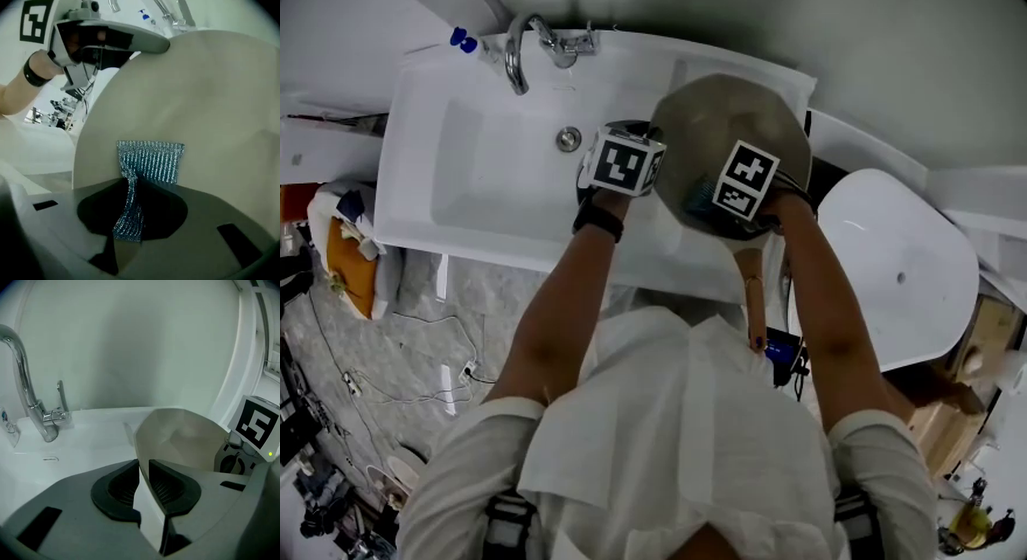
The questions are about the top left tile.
Q1. Distance of the spot at [145, 167] from the lens?
A1. Maybe 11.4cm.

Q2. how far apart the spot at [79, 82] and the spot at [84, 74]
A2. Roughly 1.8cm in a straight line.

Q3. i need the depth for the spot at [133, 144]
A3. The depth is 12.0cm.

Q4. please estimate depth for the spot at [84, 74]
A4. I'd estimate 9.3cm.

